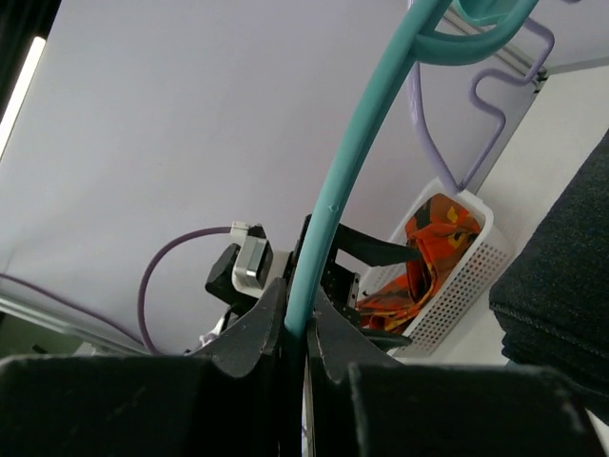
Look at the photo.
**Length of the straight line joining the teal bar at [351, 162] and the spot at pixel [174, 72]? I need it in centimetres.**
78.5 cm

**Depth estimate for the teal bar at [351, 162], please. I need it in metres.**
0.089 m

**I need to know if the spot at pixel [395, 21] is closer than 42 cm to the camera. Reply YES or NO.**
NO

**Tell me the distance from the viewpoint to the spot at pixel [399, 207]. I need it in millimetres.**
900 mm

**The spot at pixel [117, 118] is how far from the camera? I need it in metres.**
0.768 m

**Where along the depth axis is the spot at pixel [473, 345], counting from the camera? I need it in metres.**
0.643 m

